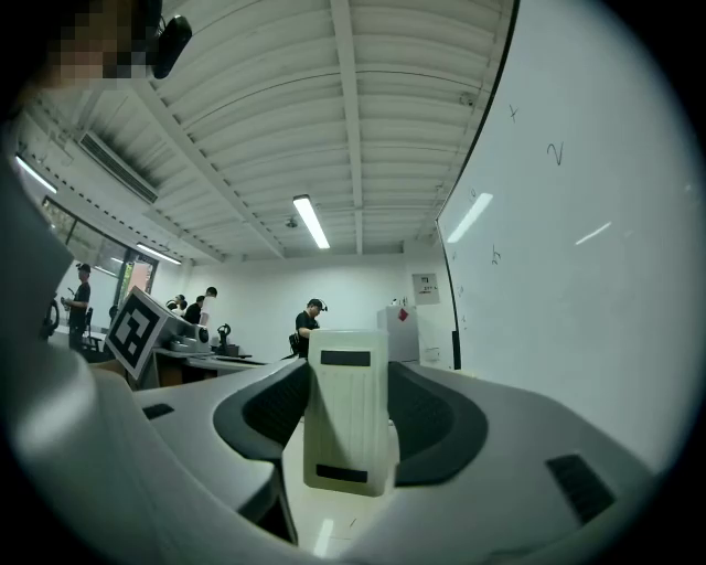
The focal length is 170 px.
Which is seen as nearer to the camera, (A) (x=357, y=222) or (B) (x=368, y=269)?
(A) (x=357, y=222)

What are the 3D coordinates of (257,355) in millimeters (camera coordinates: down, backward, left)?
(1599, -3168, 2028)

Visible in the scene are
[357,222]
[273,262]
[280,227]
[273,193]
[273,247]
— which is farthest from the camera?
[273,262]

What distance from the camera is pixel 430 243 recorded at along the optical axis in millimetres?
3425

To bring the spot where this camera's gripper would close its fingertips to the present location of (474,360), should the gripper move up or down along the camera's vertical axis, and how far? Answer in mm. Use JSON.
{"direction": "down", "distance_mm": 239}

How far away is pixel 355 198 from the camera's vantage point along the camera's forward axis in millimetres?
2028

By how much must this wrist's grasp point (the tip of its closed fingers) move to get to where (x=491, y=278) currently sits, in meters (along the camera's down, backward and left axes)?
(-0.063, -0.328, -0.444)

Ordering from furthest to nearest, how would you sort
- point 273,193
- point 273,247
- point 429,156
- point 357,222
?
point 273,247 → point 357,222 → point 273,193 → point 429,156

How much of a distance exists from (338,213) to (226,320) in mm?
3497

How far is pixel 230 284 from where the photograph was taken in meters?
3.637

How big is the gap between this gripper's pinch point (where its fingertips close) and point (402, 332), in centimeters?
262.6

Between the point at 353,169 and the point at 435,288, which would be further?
the point at 435,288

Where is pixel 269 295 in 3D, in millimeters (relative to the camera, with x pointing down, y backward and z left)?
(297, -3506, 1824)

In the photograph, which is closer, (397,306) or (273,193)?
(273,193)

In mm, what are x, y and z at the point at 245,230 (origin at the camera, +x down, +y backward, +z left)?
(-1024, -2911, 2097)

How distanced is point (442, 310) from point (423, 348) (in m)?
0.824

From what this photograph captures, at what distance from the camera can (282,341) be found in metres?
3.233

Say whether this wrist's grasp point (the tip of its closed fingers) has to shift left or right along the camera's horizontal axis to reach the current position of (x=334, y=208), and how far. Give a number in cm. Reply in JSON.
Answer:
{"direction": "left", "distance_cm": 25.6}

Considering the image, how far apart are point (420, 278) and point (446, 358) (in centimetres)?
162.0

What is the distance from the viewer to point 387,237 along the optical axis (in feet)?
11.161

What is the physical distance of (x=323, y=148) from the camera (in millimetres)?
1518

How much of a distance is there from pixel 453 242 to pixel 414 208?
213.3 centimetres

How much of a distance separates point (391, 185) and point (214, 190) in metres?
2.367

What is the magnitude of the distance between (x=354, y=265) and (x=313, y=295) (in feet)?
3.528

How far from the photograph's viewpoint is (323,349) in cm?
9.7

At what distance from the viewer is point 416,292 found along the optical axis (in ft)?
10.382

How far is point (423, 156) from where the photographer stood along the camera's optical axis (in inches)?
62.39
